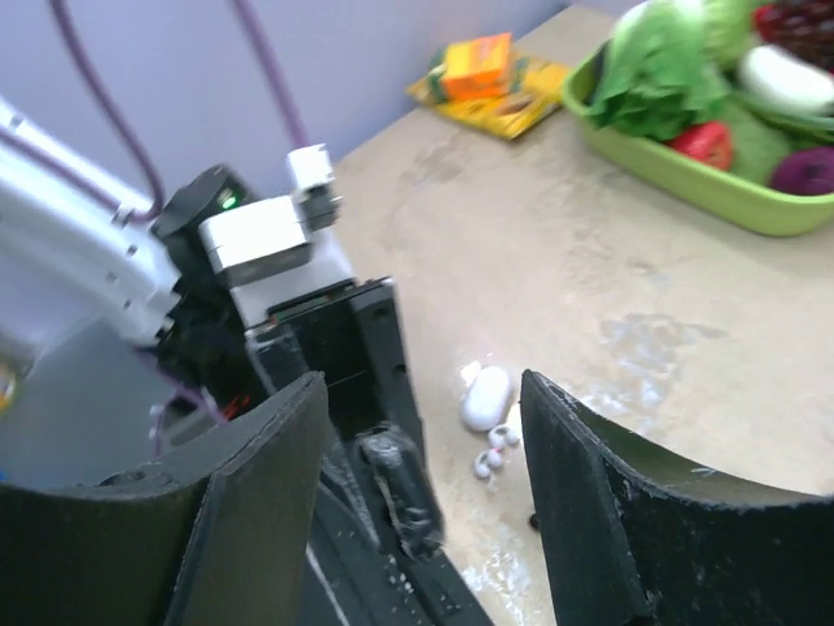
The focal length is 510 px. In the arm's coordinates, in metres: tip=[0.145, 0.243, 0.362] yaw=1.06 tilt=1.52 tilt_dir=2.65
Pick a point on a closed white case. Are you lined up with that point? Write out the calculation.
Closed white case: pixel (485, 398)
Where the gripper would land if lowered straight down: (536, 586)
Error right in the picture: about -0.027 m
Error up in the picture: about 0.161 m
Picture right, in the arm's axes = (cos(yaw), sin(yaw)) = (cos(1.06), sin(1.06)) = (0.489, 0.872)
Picture up, in the arm's axes = (-sin(yaw), cos(yaw)) = (-0.872, 0.489)
Move = error right * picture right + error up * picture up = -0.027 * (0.489, 0.872) + 0.161 * (-0.872, 0.489) = (-0.154, 0.055) m
New position = tip + move = (0.145, 0.243) + (-0.154, 0.055) = (-0.009, 0.298) m
Distance to move = sqrt((-0.154)^2 + 0.055^2) = 0.164 m
Lined up (within 0.02 m)? 0.164 >= 0.02, so no
